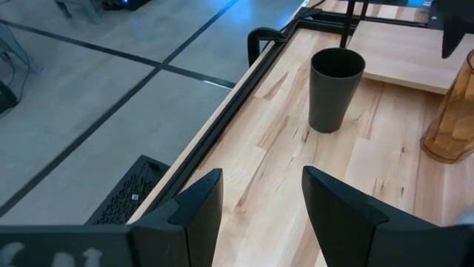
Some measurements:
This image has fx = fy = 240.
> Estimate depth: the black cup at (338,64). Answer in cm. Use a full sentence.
The black cup at (338,64) lies at roughly 39.1 centimetres from the camera.
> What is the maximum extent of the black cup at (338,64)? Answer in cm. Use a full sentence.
Along its longest axis, the black cup at (338,64) measures 14.1 centimetres.
